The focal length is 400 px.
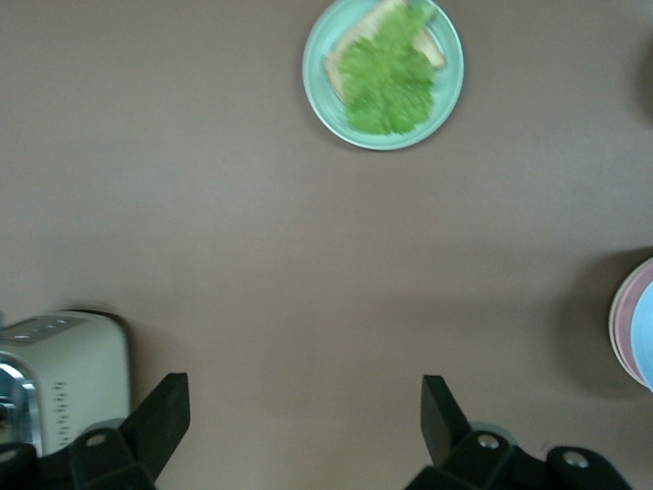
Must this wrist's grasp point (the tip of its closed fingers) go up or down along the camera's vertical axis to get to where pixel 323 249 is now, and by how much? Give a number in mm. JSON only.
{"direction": "up", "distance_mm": 62}

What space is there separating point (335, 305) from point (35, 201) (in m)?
0.46

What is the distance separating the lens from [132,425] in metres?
0.12

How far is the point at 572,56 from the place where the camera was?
1.648ft

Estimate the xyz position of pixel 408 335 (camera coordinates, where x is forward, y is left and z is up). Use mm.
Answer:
(555, -111, -120)

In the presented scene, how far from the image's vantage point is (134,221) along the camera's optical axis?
1.842 feet

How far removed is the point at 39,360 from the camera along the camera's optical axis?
0.42 m

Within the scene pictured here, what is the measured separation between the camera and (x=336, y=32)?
503 mm

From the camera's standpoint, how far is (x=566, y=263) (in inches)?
20.94

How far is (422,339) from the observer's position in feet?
1.82

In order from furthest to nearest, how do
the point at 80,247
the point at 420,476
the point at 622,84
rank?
the point at 80,247, the point at 622,84, the point at 420,476

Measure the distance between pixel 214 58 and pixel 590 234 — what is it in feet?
1.83

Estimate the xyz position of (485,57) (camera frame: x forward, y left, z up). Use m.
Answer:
(0.509, -0.202, 0.249)

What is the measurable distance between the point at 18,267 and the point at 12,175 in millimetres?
135

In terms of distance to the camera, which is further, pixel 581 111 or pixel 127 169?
pixel 127 169

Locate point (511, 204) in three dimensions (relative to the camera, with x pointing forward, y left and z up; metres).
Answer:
(0.527, -0.244, 0.060)

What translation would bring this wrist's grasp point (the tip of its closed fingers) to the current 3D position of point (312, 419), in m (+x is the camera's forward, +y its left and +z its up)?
(0.413, 0.015, -0.186)

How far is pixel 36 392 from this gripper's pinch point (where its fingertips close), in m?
0.39

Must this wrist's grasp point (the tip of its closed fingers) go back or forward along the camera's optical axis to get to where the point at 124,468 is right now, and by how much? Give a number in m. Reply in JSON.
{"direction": "back", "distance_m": 0.077}

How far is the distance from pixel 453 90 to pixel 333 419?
0.48 metres

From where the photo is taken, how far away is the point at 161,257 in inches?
22.25

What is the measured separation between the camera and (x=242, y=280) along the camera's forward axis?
56.1 centimetres

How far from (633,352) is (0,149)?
907 mm

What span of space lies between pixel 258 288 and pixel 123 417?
0.863 feet

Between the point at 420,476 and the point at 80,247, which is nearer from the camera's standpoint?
the point at 420,476

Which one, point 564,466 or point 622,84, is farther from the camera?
point 622,84

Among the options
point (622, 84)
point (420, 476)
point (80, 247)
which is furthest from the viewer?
point (80, 247)
